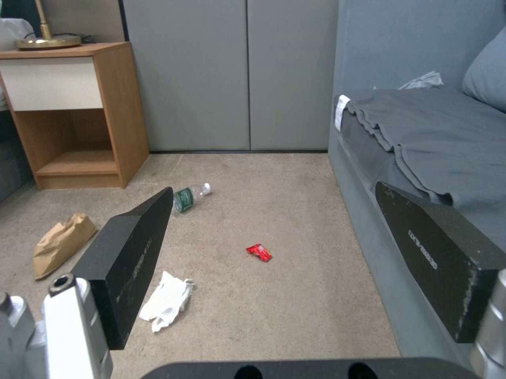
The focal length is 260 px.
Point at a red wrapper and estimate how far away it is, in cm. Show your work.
Location: (257, 249)
Opposite edges: (251, 246), (271, 258)
Span in the image = √((271 − 251)² + (258 − 246)²) = 23 px
Real span ≈ 7.1 cm
Depth = focal length × real span ÷ span in the image = 260 × 7.1 ÷ 23 = 80.3 cm
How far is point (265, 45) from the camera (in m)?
1.15
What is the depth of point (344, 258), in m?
0.77
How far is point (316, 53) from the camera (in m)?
1.16
